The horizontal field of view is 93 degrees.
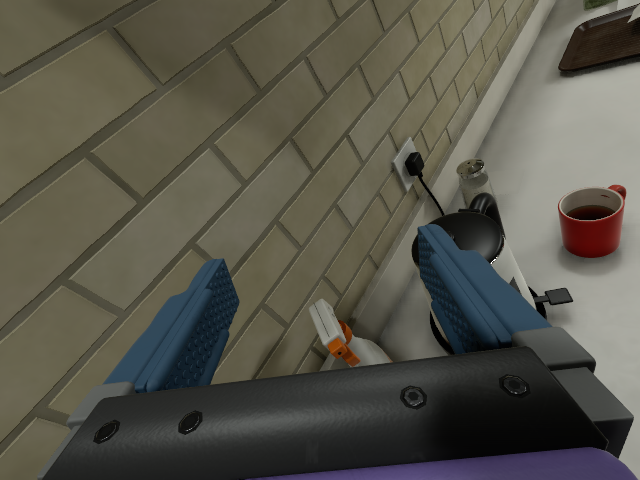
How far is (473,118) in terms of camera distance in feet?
2.70

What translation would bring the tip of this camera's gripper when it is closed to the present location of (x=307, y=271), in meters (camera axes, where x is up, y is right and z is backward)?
(-0.038, -0.022, -0.343)

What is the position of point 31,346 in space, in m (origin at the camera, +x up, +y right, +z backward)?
(-0.098, -0.265, -0.277)

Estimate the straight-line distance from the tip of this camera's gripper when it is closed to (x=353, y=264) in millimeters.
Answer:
426

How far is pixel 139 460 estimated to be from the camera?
0.178ft

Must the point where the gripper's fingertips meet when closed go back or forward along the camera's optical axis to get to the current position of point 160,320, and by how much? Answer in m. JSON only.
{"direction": "back", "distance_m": 0.042}

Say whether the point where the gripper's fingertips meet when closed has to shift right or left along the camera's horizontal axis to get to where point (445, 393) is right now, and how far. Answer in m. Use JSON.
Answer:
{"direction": "right", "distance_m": 0.021}

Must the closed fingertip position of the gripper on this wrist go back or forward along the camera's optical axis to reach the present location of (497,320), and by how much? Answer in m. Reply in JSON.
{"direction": "back", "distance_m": 0.071}

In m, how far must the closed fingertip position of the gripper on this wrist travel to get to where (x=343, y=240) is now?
0.40

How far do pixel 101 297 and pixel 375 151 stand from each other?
19.16 inches

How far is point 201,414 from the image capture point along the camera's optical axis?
0.198 ft

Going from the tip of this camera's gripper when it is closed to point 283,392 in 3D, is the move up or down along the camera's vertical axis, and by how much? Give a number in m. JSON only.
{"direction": "down", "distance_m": 0.018}

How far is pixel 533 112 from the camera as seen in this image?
0.85 m

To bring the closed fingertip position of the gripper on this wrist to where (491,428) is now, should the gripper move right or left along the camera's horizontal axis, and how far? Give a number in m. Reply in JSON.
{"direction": "right", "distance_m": 0.026}

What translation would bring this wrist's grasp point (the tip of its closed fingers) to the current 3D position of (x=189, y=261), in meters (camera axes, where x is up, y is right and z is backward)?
(-0.013, -0.159, -0.213)

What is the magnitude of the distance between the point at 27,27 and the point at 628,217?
2.774ft

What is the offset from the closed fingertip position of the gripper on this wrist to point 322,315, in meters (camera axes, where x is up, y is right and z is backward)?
(-0.082, 0.002, -0.230)

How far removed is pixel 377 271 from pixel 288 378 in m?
0.57

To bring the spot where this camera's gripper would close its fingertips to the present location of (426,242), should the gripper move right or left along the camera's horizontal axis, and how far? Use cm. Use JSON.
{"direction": "right", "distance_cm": 4.4}

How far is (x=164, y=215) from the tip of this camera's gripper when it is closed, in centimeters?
26.2
